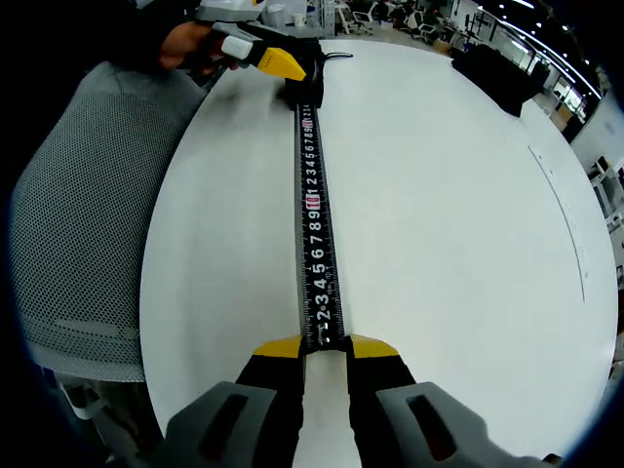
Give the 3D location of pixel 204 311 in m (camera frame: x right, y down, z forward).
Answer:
(-0.089, 0.056, 0.134)

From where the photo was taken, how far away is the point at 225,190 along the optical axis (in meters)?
0.17

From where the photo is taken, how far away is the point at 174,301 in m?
0.14

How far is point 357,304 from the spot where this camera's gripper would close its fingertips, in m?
0.03

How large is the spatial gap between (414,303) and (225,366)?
14.5 centimetres

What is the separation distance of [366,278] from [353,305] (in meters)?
0.02

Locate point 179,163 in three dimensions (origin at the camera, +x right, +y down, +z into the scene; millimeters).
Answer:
(-168, -90, 195)

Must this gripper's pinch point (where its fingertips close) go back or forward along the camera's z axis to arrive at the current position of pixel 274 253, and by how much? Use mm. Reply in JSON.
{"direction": "forward", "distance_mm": 24}

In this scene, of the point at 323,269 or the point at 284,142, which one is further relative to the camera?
the point at 284,142

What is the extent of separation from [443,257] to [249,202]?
0.17m

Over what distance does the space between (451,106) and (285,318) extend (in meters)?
0.36

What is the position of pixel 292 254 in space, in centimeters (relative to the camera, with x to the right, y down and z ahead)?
(-2.0, 1.2, 14.9)

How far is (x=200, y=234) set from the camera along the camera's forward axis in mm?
158

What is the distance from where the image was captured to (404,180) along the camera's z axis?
0.17 m

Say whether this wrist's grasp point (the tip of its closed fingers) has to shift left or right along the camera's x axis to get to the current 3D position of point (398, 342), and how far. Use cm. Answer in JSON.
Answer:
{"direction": "right", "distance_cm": 5.0}

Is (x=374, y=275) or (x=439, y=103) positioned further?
(x=439, y=103)

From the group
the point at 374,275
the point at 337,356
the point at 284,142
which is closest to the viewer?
the point at 337,356

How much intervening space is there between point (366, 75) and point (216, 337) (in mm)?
395

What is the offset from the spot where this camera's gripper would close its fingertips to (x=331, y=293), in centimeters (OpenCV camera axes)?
(0.4, -2.7, 0.2)

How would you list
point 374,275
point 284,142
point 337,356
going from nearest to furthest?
point 337,356 → point 374,275 → point 284,142

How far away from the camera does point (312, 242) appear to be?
138 mm

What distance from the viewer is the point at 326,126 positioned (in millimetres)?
200

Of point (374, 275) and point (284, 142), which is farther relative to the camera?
point (284, 142)

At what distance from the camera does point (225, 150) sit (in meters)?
0.19

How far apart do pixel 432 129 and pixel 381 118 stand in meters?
0.07

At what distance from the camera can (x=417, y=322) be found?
0.13 meters

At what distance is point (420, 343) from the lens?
0.397ft
